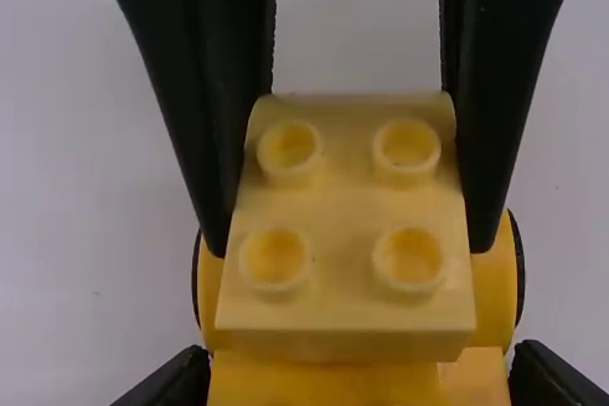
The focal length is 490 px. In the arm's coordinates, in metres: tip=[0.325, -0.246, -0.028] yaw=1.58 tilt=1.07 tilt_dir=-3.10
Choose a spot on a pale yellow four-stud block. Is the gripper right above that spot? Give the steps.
Pale yellow four-stud block: at (345, 279)
Going straight down, the gripper lands at: (364, 371)
Gap right in the picture ≈ 0.001 m
Gap up in the picture ≈ 0.002 m
Picture right, in the arm's axes = (cos(yaw), sin(yaw)) = (cos(1.58), sin(1.58)) = (-0.009, 1.000)
Picture up, in the arm's axes = (-sin(yaw), cos(yaw)) = (-1.000, -0.009)
Move = gap right × picture right + gap up × picture up = 0.001 × (-0.009, 1.000) + 0.002 × (-1.000, -0.009) = (-0.002, 0.001) m
Target = tip + move = (0.325, -0.246) + (-0.002, 0.001) = (0.323, -0.245) m
Distance to move = √((-0.002)² + 0.001²) = 0.002 m
Lined up (within 0.02 m)? 0.002 < 0.02, so yes
